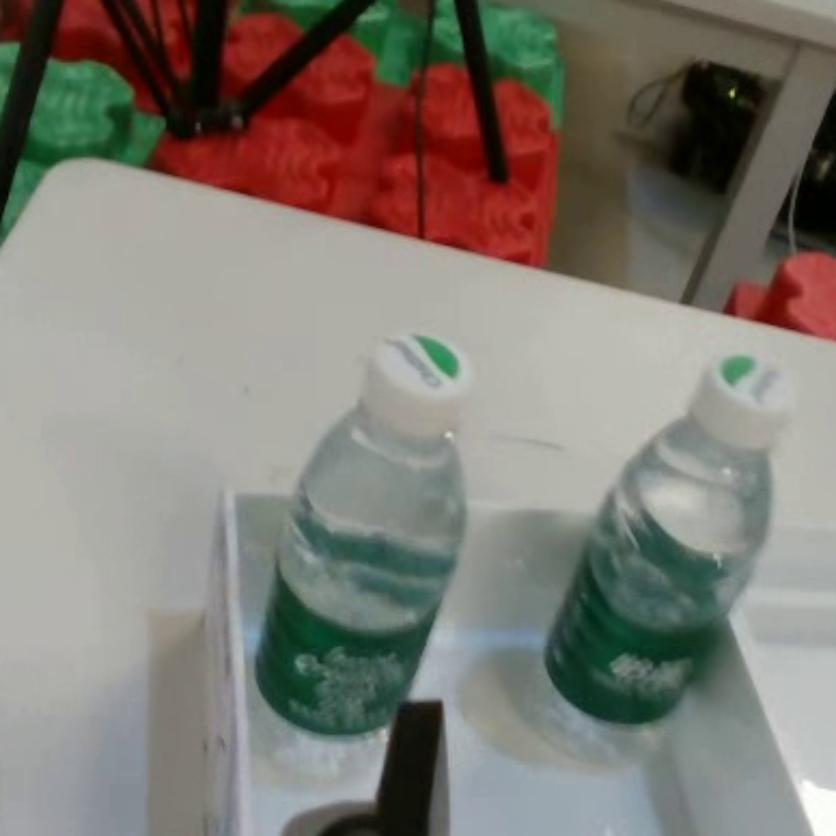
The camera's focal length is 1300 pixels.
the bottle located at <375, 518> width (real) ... 6 centimetres.
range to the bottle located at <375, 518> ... 41 centimetres.
